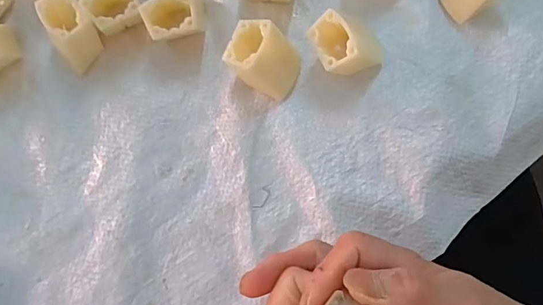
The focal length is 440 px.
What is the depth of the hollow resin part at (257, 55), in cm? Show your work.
Edge pixels: (232, 35), (298, 78)
Actual size ≈ 5.2 cm
Apparent size = √((298 − 232)² + (78 − 35)²) = 79 px
Depth = focal length × actual size / apparent size = 440 × 5.2 / 79 = 29.0 cm
